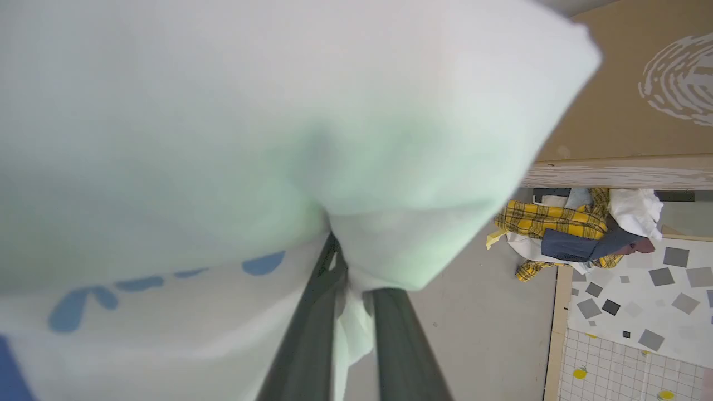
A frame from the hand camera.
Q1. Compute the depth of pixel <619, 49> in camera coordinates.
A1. 367mm

